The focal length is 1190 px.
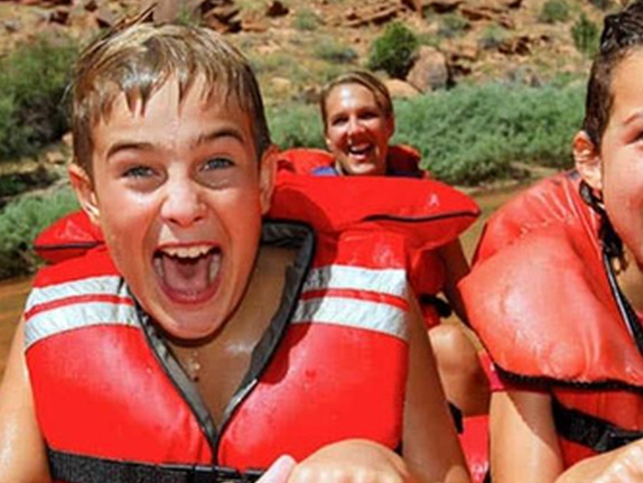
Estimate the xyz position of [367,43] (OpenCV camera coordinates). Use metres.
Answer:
(0.88, -3.82, 23.08)

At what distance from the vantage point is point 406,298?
2001 mm

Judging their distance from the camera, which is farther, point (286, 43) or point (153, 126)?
point (286, 43)

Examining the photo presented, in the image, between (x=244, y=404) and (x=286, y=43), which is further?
(x=286, y=43)

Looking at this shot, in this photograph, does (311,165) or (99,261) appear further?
(311,165)

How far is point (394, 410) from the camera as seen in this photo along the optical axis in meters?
1.94

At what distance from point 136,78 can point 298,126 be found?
42.4 feet

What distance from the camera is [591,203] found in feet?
7.11

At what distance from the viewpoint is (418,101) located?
16677 millimetres

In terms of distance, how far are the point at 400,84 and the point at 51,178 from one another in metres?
7.51

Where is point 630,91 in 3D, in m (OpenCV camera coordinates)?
(0.46, -0.22, 1.82)

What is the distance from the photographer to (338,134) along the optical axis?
15.1 ft

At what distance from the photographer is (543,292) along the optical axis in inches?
75.3

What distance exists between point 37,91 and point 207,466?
51.6 ft

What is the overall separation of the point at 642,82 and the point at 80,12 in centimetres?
2440

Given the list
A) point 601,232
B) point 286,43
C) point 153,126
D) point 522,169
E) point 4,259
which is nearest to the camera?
point 153,126

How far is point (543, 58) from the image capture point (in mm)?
22783

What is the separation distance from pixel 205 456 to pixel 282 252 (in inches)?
16.1

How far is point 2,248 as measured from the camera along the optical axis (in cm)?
1037

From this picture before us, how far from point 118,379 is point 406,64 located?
19285mm

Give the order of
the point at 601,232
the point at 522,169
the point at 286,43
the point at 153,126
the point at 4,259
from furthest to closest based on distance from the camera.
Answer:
the point at 286,43 → the point at 522,169 → the point at 4,259 → the point at 601,232 → the point at 153,126

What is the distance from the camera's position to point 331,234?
2126 millimetres

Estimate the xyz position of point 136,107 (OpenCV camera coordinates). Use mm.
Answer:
(-282, -204, 1794)
